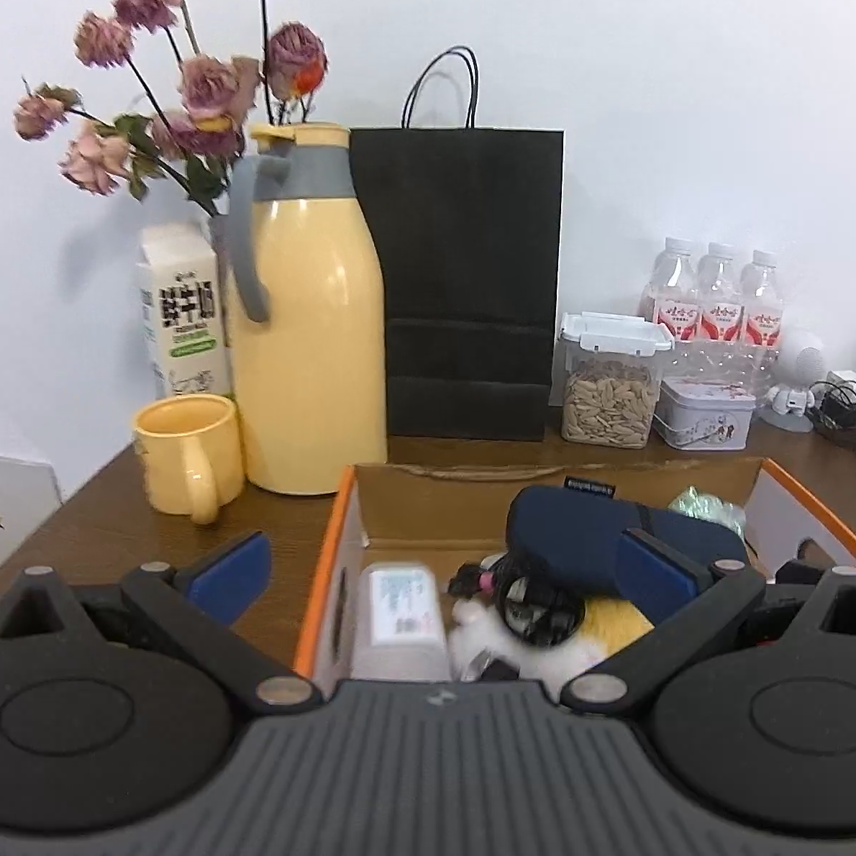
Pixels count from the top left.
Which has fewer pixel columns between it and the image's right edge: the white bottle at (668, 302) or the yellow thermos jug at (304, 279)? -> The white bottle
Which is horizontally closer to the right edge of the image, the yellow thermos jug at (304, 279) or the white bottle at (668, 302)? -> The white bottle
